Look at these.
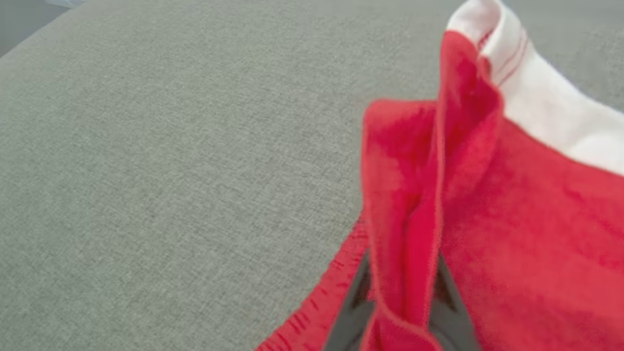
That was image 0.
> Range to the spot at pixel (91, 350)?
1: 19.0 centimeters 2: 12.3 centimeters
1
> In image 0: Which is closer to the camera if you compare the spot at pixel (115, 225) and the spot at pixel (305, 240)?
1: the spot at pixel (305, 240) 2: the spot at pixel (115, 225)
1
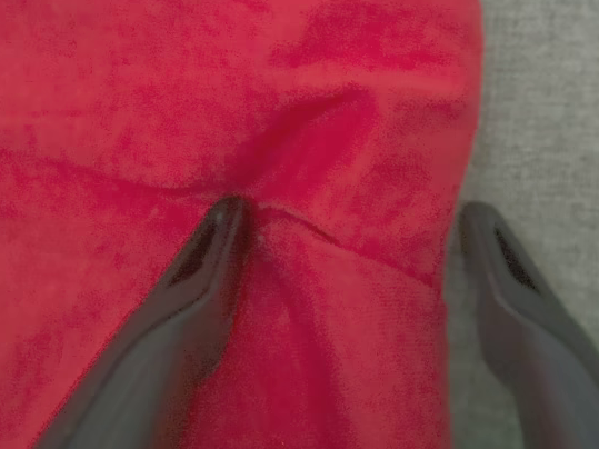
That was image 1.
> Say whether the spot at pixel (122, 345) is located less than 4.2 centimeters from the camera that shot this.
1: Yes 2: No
2
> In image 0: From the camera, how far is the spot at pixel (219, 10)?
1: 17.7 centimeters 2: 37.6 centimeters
2
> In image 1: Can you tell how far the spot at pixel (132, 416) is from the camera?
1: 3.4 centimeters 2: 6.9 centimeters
2
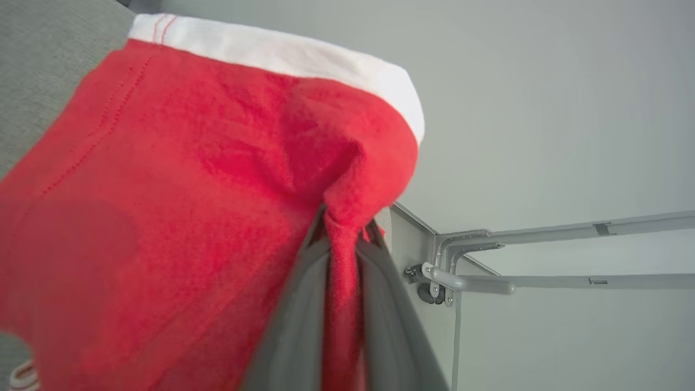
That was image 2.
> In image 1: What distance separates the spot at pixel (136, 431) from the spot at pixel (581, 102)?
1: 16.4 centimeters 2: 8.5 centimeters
2
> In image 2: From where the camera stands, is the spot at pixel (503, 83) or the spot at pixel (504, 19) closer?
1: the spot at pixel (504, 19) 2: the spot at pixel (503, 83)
1
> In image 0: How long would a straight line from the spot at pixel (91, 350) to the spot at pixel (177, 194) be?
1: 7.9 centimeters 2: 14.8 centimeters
1
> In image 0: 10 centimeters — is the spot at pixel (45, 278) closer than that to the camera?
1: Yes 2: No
2
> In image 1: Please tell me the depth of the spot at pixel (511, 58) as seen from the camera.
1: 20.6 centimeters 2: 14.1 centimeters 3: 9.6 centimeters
3
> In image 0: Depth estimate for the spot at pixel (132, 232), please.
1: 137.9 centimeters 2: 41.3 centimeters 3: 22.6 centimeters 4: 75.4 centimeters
3
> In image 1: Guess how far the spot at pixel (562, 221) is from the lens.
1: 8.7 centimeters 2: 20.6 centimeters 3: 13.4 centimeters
1
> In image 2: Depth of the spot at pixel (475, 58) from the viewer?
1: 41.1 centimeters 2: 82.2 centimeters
1
